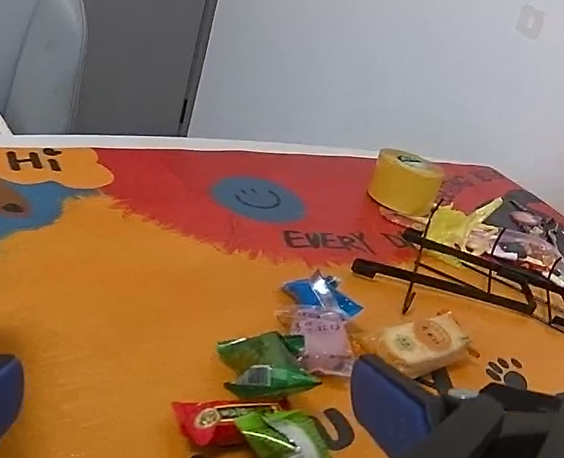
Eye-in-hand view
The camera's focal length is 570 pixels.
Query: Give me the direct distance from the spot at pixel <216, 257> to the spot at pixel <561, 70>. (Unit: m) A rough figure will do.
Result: approx 0.73 m
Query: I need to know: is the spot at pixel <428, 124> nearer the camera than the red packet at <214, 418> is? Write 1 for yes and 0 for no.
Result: 0
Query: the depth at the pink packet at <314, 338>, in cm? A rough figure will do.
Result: Looks like 36 cm.
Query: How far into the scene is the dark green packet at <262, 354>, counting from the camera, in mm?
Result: Maybe 319 mm.
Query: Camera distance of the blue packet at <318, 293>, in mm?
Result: It's about 403 mm away.
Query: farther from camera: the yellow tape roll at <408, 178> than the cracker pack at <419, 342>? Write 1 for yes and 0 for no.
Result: 1
